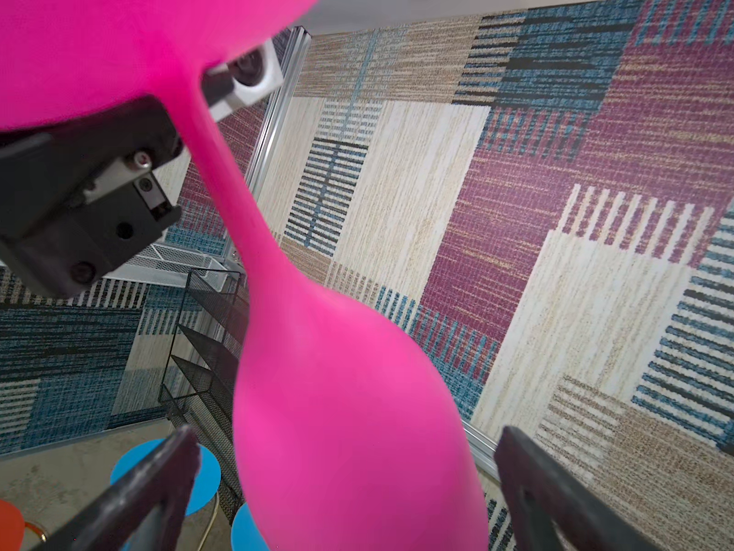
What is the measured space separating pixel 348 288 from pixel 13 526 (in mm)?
475

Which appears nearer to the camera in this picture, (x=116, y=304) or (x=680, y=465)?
(x=680, y=465)

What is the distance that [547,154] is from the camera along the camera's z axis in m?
0.44

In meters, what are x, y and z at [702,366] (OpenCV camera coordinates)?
(0.351, 0.089, 0.351)

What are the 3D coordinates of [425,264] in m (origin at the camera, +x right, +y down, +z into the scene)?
(0.094, -0.017, 0.518)

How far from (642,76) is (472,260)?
0.910 feet

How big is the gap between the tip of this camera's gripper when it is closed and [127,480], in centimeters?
5.5

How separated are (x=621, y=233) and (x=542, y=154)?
13.4 cm

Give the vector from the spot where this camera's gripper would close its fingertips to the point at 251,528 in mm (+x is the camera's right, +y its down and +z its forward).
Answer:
(-77, 122, 127)

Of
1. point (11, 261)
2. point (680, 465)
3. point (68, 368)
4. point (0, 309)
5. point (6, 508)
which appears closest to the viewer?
point (11, 261)

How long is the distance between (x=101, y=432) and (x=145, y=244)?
2.639 ft

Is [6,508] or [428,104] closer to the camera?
[6,508]

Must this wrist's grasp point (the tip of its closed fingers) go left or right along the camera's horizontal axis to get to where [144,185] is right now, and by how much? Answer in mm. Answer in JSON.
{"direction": "left", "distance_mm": 96}

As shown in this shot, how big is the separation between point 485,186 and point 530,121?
9.7 cm

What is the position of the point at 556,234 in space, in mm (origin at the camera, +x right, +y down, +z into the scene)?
(248, -51, 425)

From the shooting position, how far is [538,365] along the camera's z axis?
0.43 metres

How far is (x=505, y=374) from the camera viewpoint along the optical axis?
17.60 inches

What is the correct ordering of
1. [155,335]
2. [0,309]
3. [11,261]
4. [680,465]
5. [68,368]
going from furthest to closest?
[155,335] > [68,368] > [0,309] > [680,465] > [11,261]

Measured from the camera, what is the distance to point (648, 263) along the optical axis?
1.236 ft

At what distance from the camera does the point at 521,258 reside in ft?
1.46

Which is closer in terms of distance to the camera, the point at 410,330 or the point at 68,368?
the point at 410,330

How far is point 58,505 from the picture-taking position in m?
0.47

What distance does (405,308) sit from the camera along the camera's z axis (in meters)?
0.53

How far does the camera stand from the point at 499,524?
0.44 m

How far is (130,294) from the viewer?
25.16 inches

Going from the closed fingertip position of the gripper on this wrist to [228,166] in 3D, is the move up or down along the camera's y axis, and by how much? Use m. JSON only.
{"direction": "up", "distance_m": 0.072}

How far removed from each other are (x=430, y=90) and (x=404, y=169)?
130 millimetres
